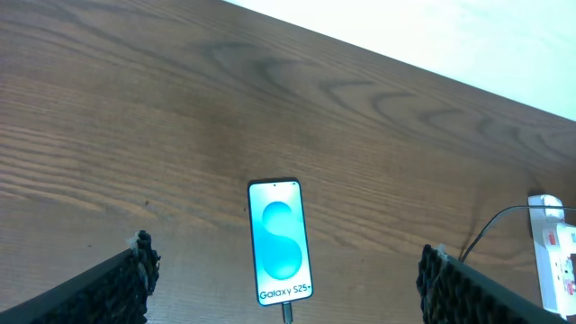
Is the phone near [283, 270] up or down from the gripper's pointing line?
You'd move down.
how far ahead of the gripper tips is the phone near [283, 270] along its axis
211 mm from the fingertips.
